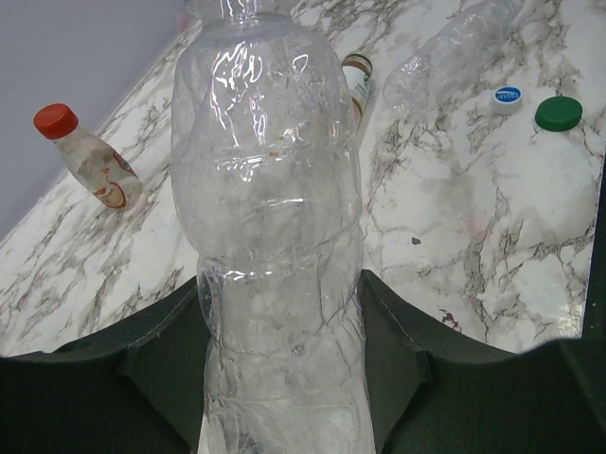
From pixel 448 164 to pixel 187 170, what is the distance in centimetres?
34.7

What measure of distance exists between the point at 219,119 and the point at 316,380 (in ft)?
0.283

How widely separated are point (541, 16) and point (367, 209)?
1.165ft

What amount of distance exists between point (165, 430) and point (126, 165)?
19.25 inches

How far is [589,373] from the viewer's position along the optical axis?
34mm

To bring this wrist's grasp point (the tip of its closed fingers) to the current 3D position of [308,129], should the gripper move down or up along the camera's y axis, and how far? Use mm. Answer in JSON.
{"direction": "up", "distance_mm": 48}

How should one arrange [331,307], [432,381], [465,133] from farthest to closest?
[465,133]
[331,307]
[432,381]

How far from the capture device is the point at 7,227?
566 millimetres

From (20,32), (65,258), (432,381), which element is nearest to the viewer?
(432,381)

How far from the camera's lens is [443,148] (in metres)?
0.406

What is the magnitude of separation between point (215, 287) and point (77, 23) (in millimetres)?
688

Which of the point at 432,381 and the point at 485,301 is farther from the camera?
the point at 485,301

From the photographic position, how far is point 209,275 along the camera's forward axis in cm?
11.6

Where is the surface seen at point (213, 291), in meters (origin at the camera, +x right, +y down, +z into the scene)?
(-0.029, 0.019, 0.117)

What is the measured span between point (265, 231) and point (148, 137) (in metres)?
0.554

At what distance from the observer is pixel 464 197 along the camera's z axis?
368mm

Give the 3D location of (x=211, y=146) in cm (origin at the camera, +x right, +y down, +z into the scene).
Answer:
(-2.6, -2.4, 10.3)

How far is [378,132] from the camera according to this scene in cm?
44.6

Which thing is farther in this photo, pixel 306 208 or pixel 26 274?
pixel 26 274

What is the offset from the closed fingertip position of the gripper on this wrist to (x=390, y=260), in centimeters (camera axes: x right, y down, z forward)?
(8.7, 0.9, 20.5)

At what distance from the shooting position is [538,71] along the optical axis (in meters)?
0.425

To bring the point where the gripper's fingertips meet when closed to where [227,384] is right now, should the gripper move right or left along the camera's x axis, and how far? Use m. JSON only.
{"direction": "left", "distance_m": 0.019}

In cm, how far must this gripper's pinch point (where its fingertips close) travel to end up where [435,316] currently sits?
21.1

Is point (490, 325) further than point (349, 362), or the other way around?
point (490, 325)

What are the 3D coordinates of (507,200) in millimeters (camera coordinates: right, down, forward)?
(192, -30, 353)

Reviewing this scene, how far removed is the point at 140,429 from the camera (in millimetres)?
74

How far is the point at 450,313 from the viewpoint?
1.028ft
